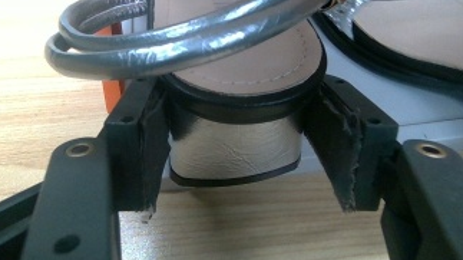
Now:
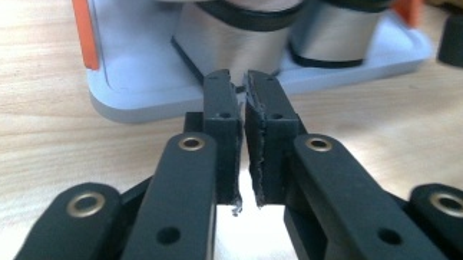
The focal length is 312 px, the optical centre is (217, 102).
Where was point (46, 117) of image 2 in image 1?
hidden
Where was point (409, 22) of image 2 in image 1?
out of view
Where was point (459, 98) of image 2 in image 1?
out of view
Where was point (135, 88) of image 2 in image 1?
hidden
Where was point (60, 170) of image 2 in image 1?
hidden
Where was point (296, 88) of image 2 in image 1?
hidden
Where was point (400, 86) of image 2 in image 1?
out of view
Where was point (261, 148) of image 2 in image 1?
on the gripper
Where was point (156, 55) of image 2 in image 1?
hidden
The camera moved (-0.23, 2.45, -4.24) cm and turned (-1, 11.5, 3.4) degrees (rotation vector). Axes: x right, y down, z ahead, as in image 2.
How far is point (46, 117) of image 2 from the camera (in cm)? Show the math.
In image 1: hidden, so can't triangulate
Depth by eye ≈ 15.7 cm
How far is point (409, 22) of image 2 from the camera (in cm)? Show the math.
In image 1: out of view, so can't triangulate
Depth by eye ≈ 24.0 cm
